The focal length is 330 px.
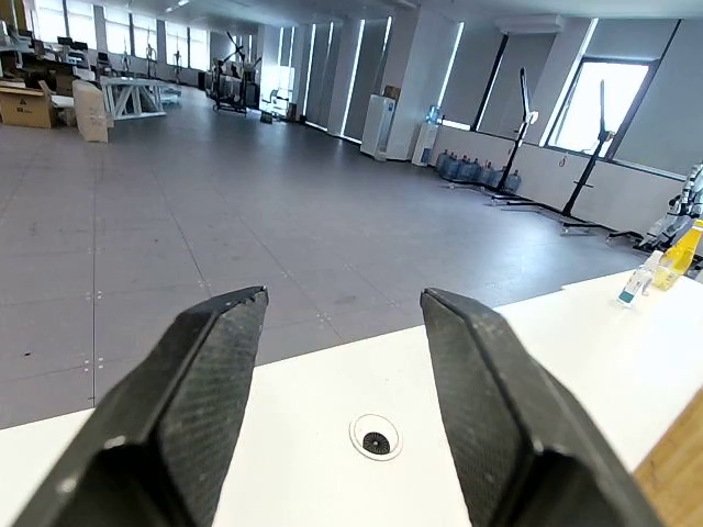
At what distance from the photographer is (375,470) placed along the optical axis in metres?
0.317

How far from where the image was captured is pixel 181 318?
70 millimetres

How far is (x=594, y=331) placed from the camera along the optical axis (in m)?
0.648

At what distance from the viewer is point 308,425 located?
0.342 meters

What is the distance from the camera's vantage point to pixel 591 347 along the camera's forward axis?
0.591 m

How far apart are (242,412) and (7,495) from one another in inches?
11.92

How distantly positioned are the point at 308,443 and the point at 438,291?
29.0 cm

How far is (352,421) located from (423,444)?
0.079 meters

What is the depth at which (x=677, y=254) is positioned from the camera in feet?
2.862

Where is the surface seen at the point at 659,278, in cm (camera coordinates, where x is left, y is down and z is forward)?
(-84.3, -0.6, 90.7)

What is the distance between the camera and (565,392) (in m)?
0.057

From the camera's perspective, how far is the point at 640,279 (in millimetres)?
756

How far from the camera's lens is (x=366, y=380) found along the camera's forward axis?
0.412 metres

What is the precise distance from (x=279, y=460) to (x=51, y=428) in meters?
0.198

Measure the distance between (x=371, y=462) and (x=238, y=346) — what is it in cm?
29.5

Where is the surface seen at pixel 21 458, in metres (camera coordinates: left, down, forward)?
(0.262, 0.142, 0.258)

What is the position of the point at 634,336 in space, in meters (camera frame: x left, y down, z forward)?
(-0.561, 0.111, 0.659)
